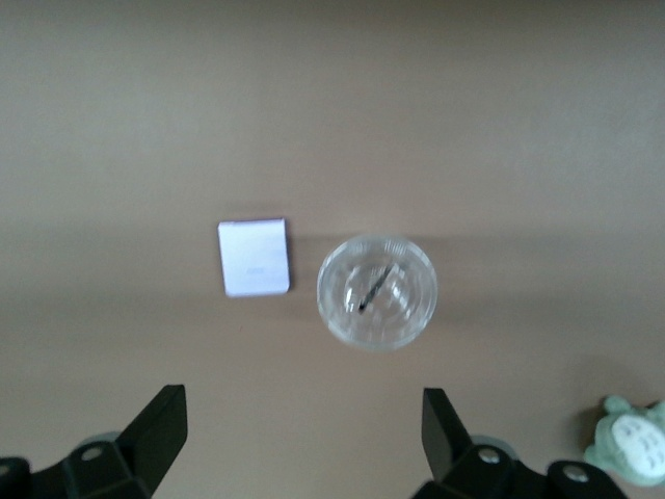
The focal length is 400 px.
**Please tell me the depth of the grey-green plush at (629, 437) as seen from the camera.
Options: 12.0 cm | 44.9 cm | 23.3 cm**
44.9 cm

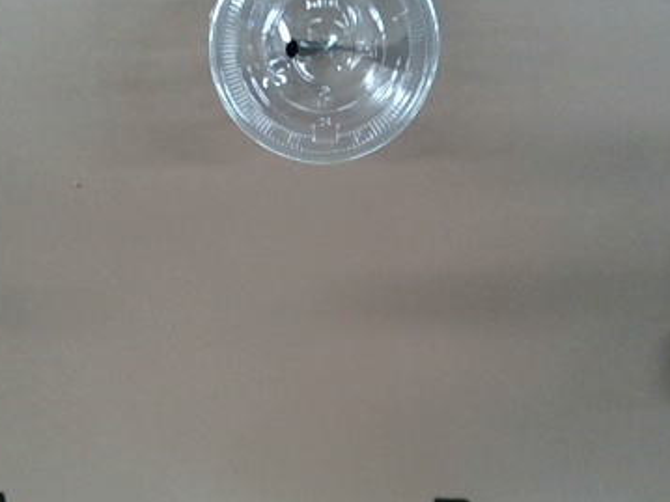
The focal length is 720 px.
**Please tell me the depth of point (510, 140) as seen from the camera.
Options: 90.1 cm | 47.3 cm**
47.3 cm

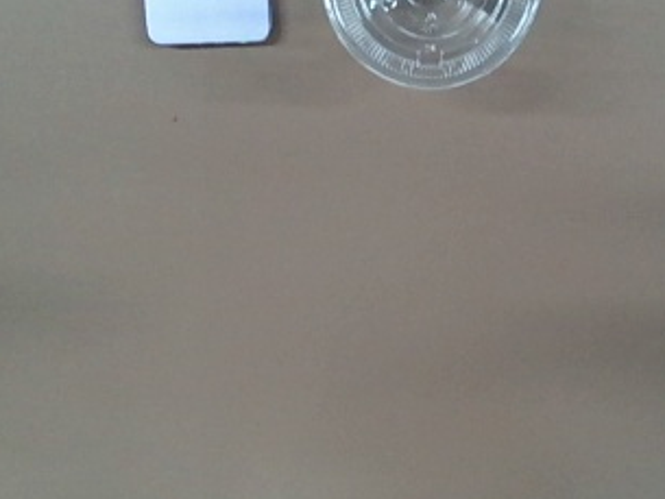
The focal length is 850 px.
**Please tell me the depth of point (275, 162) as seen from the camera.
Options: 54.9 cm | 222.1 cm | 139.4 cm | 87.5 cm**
54.9 cm

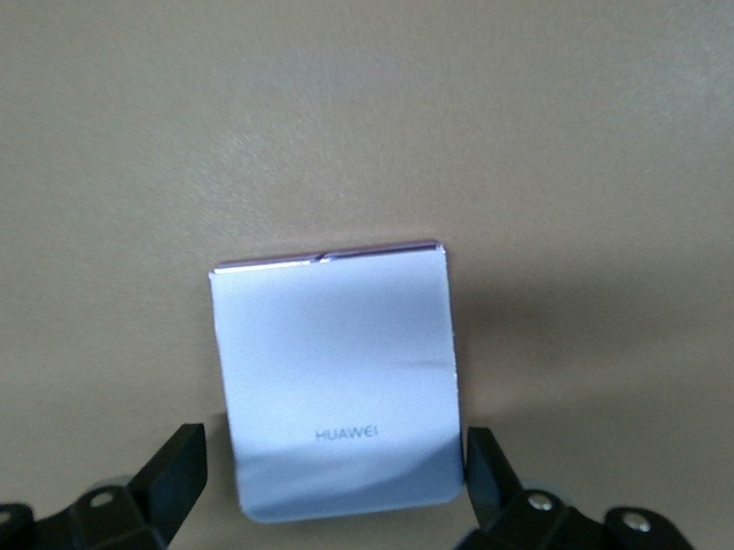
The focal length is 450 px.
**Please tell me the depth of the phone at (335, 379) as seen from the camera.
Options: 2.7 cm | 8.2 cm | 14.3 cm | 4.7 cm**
14.3 cm

